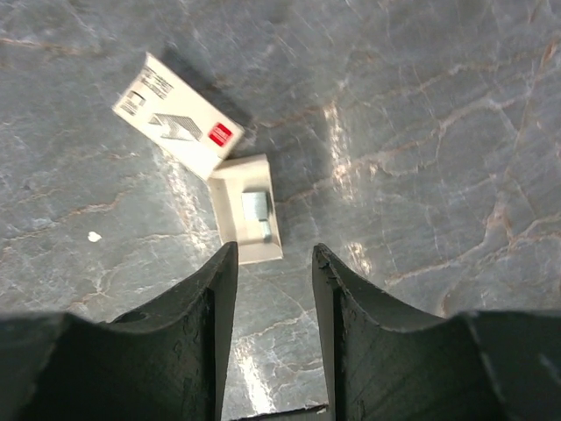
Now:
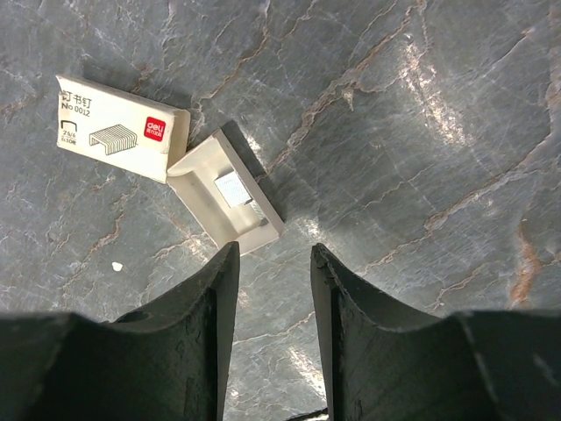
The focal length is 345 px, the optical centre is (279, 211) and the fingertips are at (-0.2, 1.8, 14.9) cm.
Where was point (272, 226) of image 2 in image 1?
[277, 246]
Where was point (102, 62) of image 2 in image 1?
[185, 56]
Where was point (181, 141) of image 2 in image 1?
[229, 151]
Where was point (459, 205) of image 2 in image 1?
[413, 272]
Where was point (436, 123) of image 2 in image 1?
[421, 211]
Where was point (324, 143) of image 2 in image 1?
[341, 196]
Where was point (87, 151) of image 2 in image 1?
[142, 125]
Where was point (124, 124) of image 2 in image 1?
[193, 119]
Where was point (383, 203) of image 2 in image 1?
[364, 255]
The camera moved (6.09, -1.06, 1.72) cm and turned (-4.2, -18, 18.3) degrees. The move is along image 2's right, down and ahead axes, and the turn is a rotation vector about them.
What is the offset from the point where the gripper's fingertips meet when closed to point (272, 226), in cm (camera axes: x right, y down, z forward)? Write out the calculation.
Match in image 1: (277, 246)
Lens distortion: small
Corrected for the turn = (277, 246) rotated by (4.2, 18, -18.3) degrees = (395, 203)
Shift in x = 395 - 272 = 123 px
Pixels from centre = 395 - 279 = 116 px
Depth = (focal length * move right - pixels from centre * move ahead) / shift = (345 * 6.09 - 116 * 1.72) / 123 = (2101.05 - 199.52) / 123 = 1901.53 / 123 = 15.5 cm
Right of the camera = (x - centre x) * depth / focal length = (272 - 279) * 15.5 / 345 = -0.3 cm
Down from the camera = (y - centre y) * depth / focal length = (226 - 211) * 15.5 / 345 = 0.7 cm
From the fingertips = (right, down, depth) - fingertips = (-0.3, 0.7, 15.5) - (-0.2, 1.8, 14.9) = (-0.1, -1.1, 0.6) cm
Between the fingers? maybe
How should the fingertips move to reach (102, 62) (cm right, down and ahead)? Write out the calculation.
Match in image 1: (185, 56)
Lens distortion: small
Corrected for the turn = (185, 56) rotated by (4.2, 18, -18.3) degrees = (246, 55)
Shift in x = 246 - 102 = 144 px
Pixels from centre = 246 - 279 = -33 px
Depth = (focal length * move right - pixels from centre * move ahead) / shift = (345 * 6.09 - (-33) * 1.72) / 144 = (2101.05 - (-56.76)) / 144 = 2157.81 / 144 = 15.0 cm
Right of the camera ≈ -7.8 cm
Down from the camera ≈ -6.6 cm
From the fingertips = (right, down, depth) - fingertips = (-7.8, -6.6, 15.0) - (-0.2, 1.8, 14.9) = (-7.6, -8.4, 0.1) cm
Between the fingers? no
